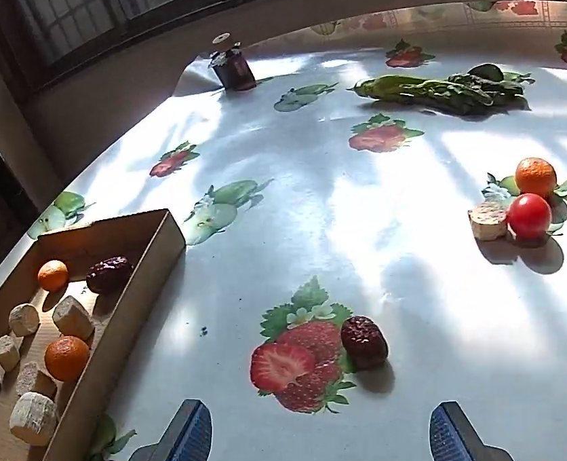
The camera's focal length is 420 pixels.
- more distant of the red tomato seen at (528,216) / the shallow cardboard tray seen at (135,290): shallow cardboard tray
- more distant of the loose red date seen at (363,341) / point (10,125): point (10,125)
- more distant of point (114,144) / point (329,13): point (329,13)
